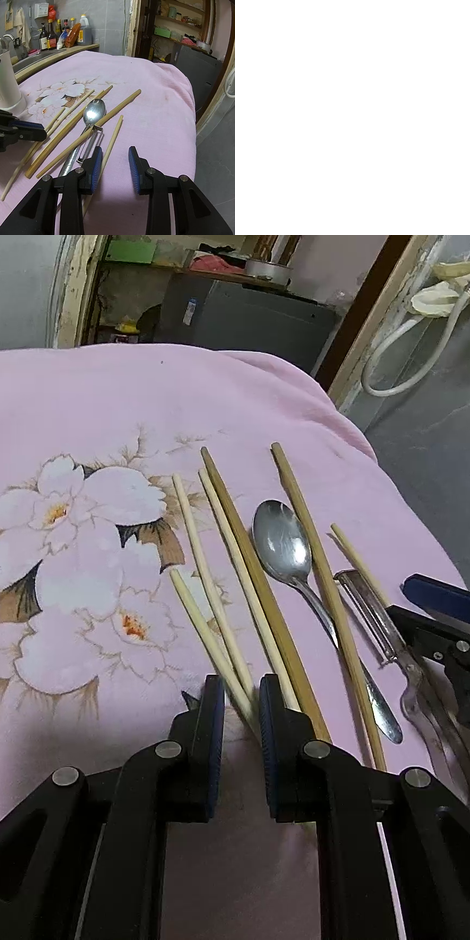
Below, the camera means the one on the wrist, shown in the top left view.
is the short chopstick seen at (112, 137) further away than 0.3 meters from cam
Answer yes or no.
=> No.
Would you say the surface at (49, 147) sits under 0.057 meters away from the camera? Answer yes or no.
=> No.
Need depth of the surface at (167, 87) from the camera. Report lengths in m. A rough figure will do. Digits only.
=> 0.25
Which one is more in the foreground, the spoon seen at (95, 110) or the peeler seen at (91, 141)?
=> peeler
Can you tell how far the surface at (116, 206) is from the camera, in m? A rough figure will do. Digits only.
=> 0.08
